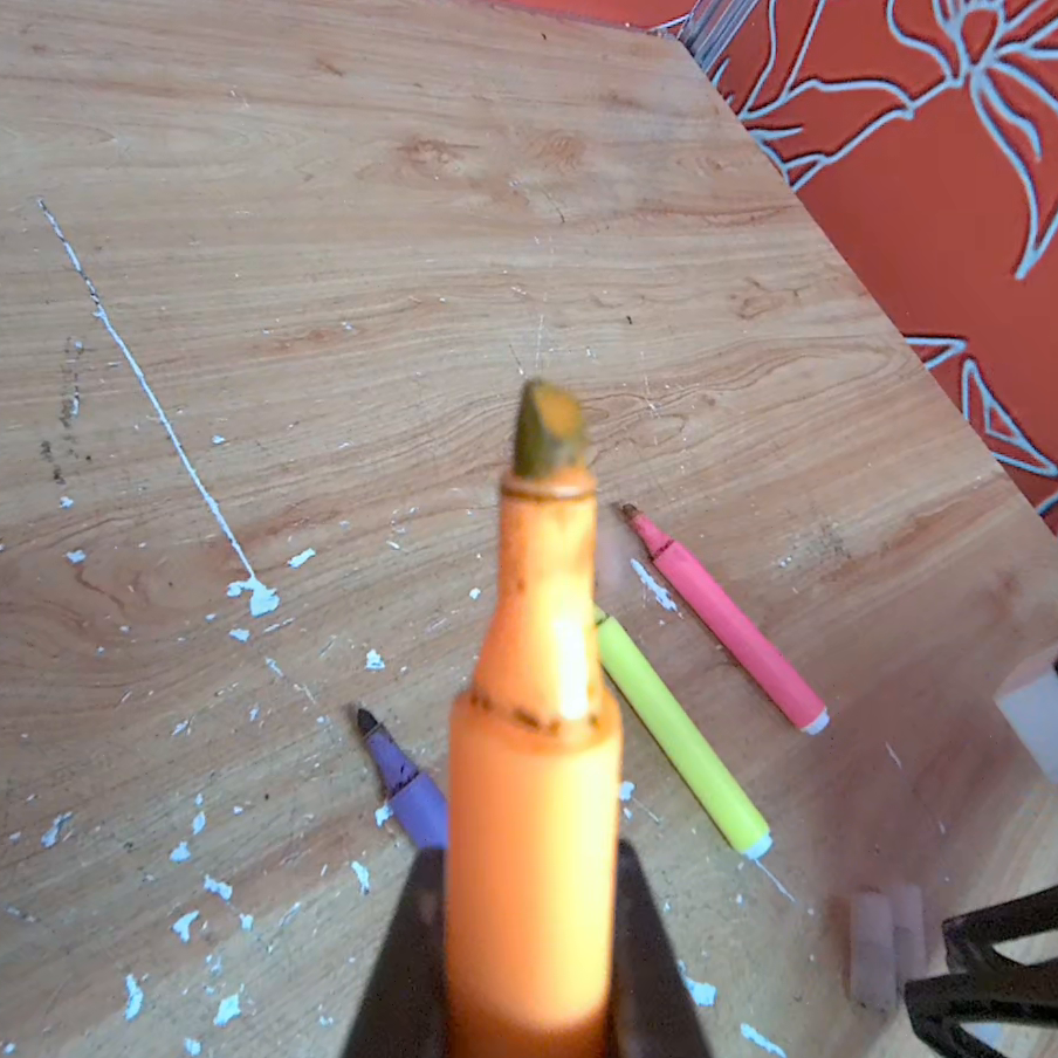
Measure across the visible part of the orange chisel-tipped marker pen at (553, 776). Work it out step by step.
Physical span: about 1.4 cm
Opposite edges: (448, 773), (619, 778)
Span in the image = sqrt((619 - 448)^2 + (778 - 773)^2) = 171 px
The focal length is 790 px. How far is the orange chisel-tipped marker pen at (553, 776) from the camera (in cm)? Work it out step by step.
Distance = focal length * physical span / span in the image = 790 * 1.4 / 171 = 6.5 cm
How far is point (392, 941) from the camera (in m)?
0.08
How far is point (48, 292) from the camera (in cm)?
29.2
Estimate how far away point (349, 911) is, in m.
0.23
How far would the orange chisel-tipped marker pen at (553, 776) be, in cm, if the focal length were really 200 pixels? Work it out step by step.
Distance = focal length * physical span / span in the image = 200 * 1.4 / 171 = 1.6 cm
